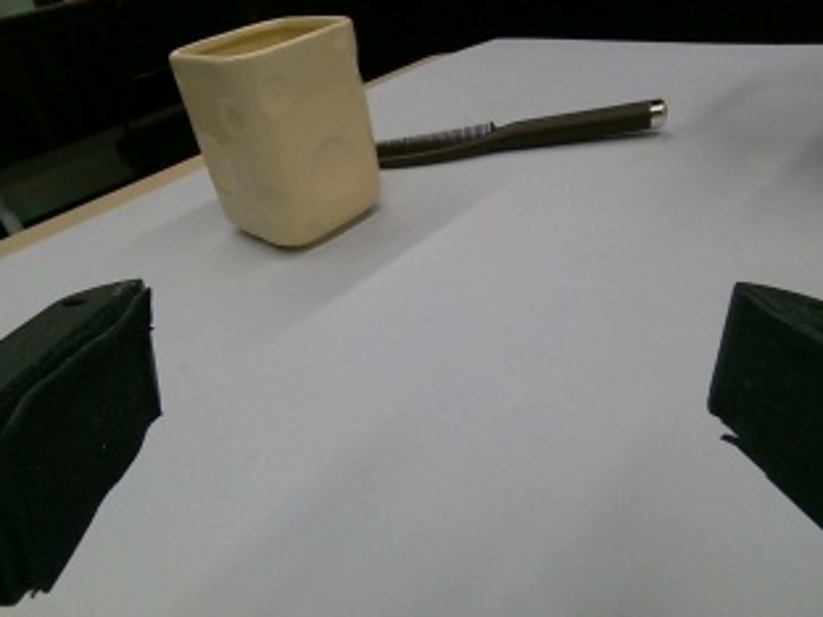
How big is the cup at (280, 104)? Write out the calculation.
True span ≈ 13.6 cm
Edge pixels: (255, 25), (323, 239)
Span in the image = √((323 - 255)² + (239 - 25)²) = 225 px
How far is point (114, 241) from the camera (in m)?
0.39
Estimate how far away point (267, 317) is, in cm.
28.5
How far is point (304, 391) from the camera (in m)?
0.24
